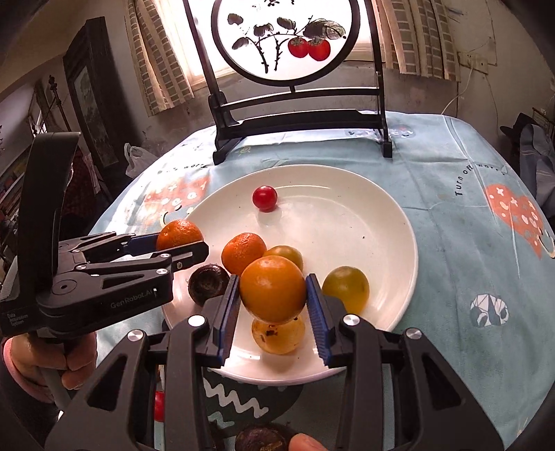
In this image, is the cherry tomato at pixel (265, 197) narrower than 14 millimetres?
no
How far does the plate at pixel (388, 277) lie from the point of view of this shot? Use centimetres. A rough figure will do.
16 centimetres
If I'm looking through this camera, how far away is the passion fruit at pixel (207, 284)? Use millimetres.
185 millimetres
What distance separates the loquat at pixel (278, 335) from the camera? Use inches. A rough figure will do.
5 inches
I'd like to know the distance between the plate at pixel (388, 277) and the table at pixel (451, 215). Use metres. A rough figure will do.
0.13 metres
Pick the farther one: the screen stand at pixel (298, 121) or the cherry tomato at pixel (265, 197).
the screen stand
